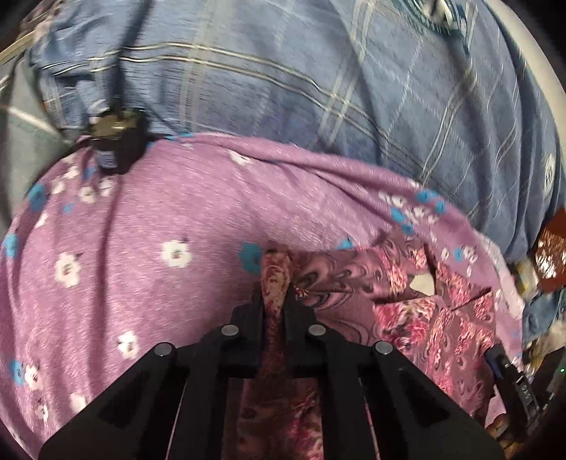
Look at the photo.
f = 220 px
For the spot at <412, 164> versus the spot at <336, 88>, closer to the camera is the spot at <336, 88>.
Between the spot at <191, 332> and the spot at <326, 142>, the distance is 18.6 centimeters.
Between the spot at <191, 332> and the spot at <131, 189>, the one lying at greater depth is the spot at <131, 189>.
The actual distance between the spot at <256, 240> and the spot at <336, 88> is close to 14.8 centimeters.
